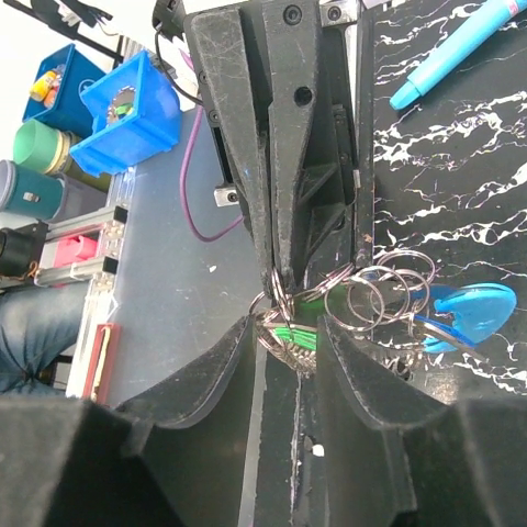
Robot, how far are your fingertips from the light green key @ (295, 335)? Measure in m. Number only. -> 0.016
